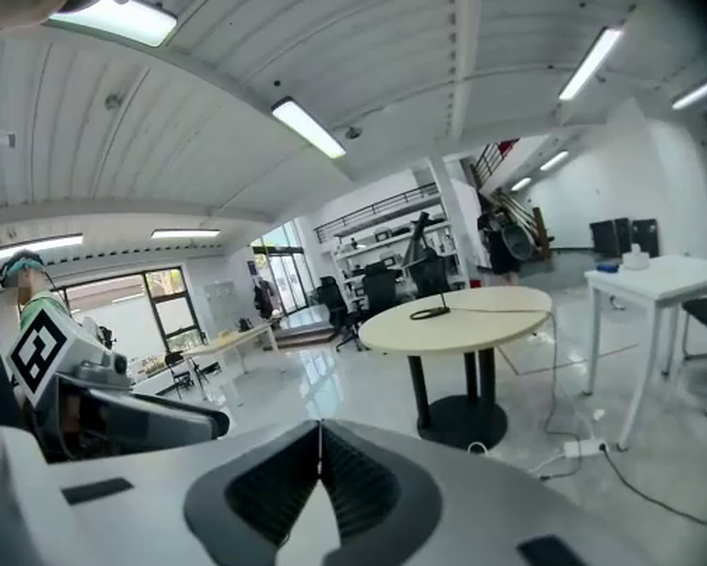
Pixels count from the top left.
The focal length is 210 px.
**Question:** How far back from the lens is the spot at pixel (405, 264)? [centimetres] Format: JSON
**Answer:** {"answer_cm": 106.7}

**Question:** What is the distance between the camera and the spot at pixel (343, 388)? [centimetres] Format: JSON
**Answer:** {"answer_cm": 189.6}

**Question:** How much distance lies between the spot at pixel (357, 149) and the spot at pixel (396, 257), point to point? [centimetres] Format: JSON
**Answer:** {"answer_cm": 174.8}

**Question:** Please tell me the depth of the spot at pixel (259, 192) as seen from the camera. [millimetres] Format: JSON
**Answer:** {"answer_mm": 3164}

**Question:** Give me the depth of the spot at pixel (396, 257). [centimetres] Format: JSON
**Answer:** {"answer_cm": 342.6}

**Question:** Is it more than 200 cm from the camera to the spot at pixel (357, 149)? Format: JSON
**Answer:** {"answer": true}

